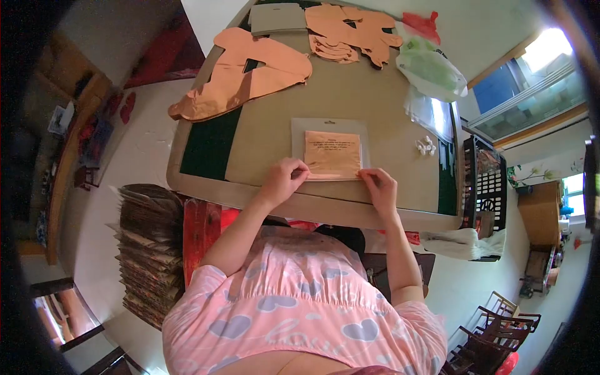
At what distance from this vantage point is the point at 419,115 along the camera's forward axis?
1.665 feet

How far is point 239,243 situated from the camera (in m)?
0.357

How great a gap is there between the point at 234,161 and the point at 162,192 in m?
0.212

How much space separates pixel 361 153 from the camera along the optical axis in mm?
467

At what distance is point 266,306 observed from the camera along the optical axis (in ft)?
0.746

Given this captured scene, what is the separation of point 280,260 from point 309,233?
227mm

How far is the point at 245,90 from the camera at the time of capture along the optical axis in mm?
457

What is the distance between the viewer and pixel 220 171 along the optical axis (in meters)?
0.430

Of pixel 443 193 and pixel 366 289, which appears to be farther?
pixel 443 193

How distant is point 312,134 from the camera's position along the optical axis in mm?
452

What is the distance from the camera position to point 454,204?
492mm

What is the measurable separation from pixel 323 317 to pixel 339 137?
38.7 cm

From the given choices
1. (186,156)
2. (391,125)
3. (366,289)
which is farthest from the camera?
(391,125)

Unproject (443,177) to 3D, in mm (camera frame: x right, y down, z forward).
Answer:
(447, -27, 501)

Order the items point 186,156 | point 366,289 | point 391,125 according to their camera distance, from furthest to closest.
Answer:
point 391,125 > point 186,156 > point 366,289

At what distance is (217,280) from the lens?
11.07 inches

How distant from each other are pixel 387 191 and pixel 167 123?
1.453m

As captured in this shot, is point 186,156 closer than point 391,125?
Yes

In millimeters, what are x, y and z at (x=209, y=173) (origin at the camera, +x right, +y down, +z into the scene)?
(-233, -30, 428)

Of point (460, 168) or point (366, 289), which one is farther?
point (460, 168)

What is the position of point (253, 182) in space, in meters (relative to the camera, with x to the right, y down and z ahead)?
(-0.118, -0.008, 0.433)

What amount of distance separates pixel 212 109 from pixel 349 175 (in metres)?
0.397

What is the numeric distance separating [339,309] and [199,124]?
520mm
